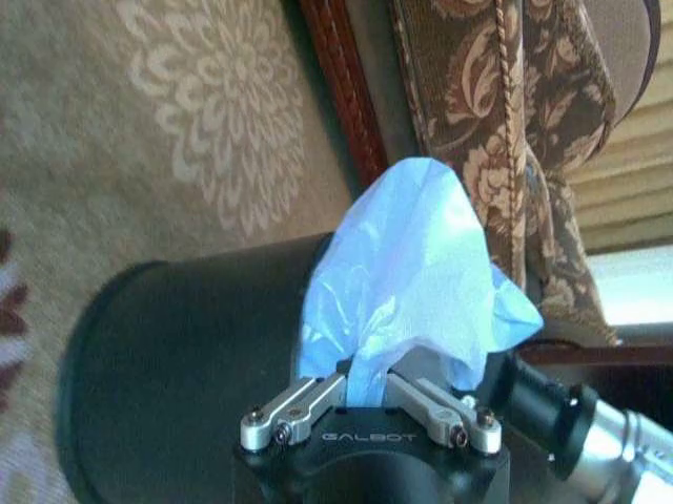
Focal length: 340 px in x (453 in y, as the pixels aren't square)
<question>Find the distance between pixel (136,404) and the camera. Answer in centimetres. Roughly is fine.</question>
<answer>Depth: 30 cm.</answer>
<question>How far does the camera sit from pixel (527,70)? Answer in centimetres. Roughly is fine.</question>
<answer>Estimated at 119 cm.</answer>
<question>Distance of pixel (474,193) from the lens? Answer in centimetres. Roughly is fine.</question>
<answer>About 77 cm from the camera.</answer>
<question>How far away does pixel (146,234) sit from the point where this was shot? Answer in centimetres. Roughly is fine.</question>
<answer>About 42 cm.</answer>
<question>Could you estimate how far pixel (655,309) is from the camera? Answer in centimetres. Roughly is fine.</question>
<answer>Estimated at 204 cm.</answer>
<question>What is the depth value of pixel (167,62)? Answer in centimetres. Roughly is fine.</question>
<answer>Close to 46 cm.</answer>
<question>Guess how far pixel (24,30) is from the lens. Answer in centimetres. Roughly is fine.</question>
<answer>Its depth is about 32 cm.</answer>
